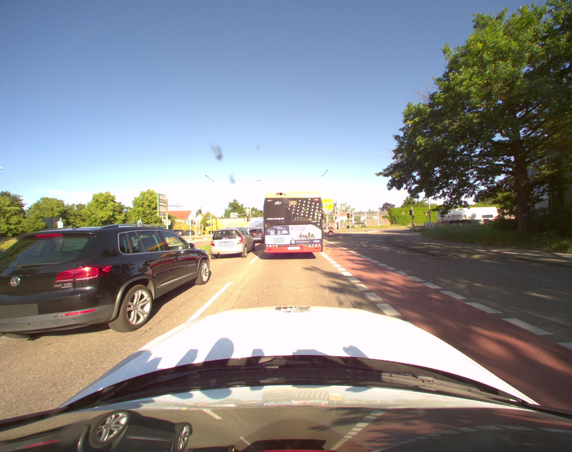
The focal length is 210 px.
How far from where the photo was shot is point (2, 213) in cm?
5315

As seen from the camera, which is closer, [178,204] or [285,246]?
[285,246]

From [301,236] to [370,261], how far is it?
9.93 ft

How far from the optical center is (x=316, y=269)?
7.35m

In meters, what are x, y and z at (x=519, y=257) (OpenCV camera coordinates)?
(8.81, 1.22, 8.21)

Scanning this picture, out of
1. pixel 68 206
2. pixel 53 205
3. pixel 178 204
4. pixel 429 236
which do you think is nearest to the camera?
pixel 429 236

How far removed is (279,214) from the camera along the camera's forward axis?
9.13m

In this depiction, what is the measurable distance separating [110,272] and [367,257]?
937 centimetres

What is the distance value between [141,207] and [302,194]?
61.1 meters

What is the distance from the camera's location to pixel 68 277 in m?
2.72

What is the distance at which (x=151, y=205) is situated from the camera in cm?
5721

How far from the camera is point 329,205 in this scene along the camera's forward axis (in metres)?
30.8

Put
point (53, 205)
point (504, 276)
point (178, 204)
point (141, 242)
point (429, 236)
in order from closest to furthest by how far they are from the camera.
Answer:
point (141, 242) < point (504, 276) < point (429, 236) < point (178, 204) < point (53, 205)

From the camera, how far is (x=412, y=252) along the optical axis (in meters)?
11.5

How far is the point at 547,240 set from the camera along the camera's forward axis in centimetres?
1002

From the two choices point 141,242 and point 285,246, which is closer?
point 141,242

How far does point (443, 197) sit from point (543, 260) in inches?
364

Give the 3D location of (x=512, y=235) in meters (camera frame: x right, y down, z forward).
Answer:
(11.74, 0.54, 11.27)

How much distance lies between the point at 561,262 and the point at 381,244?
923cm

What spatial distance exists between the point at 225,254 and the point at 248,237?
1596 mm

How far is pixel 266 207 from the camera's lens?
9.19 metres

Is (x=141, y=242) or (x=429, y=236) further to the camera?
(x=429, y=236)

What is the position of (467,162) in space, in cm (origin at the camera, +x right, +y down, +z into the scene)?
(940, -325, 1133)
